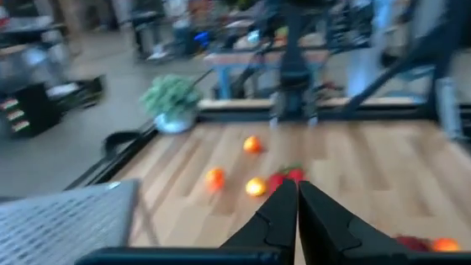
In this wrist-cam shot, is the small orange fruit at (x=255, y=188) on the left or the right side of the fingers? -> Left.
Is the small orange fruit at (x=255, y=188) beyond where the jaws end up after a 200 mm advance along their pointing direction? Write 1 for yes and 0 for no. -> 1
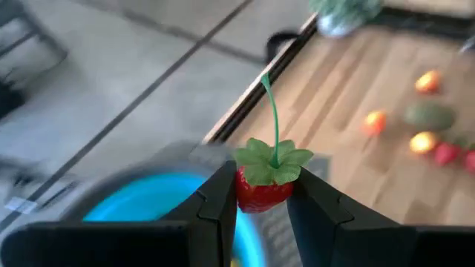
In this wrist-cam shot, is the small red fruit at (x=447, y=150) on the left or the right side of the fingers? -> Right.
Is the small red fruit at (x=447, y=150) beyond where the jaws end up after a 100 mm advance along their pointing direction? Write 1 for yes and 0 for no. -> 1
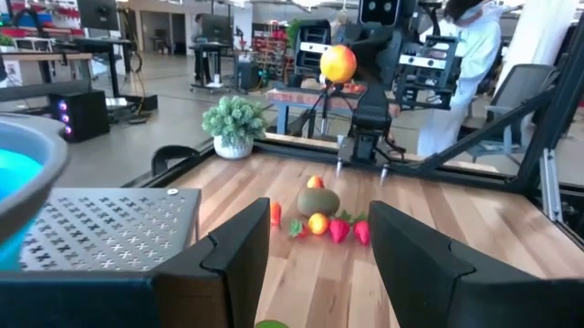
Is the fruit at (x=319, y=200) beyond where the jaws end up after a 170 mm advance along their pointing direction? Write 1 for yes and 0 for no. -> 1
